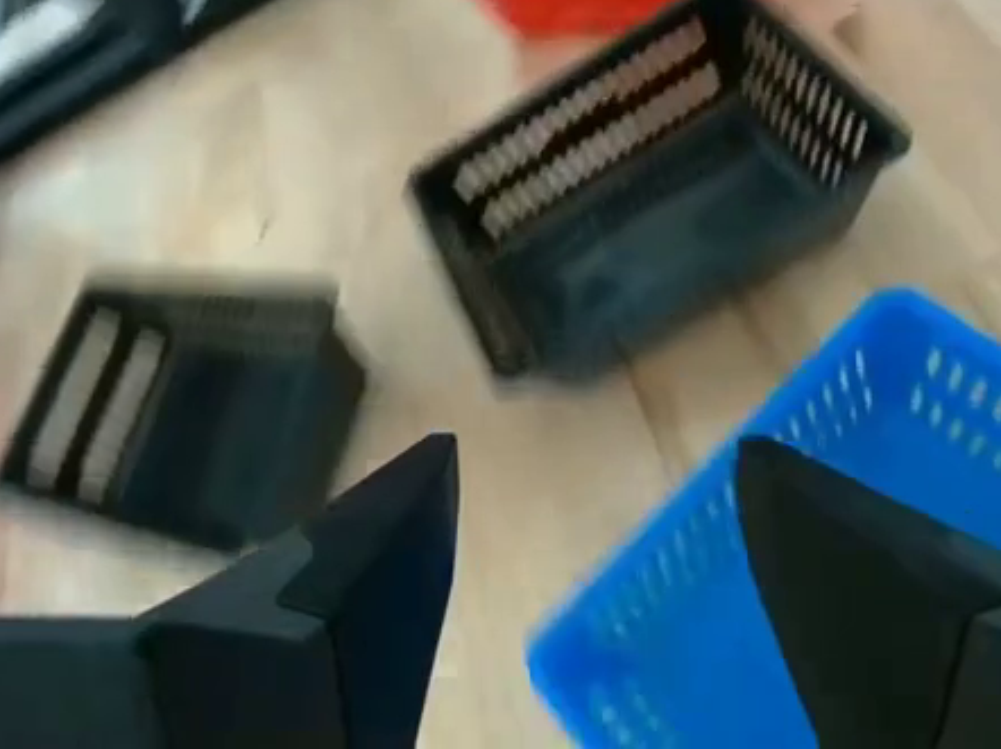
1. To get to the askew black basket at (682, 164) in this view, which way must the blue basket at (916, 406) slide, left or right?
left
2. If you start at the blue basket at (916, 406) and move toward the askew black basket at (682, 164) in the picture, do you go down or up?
up
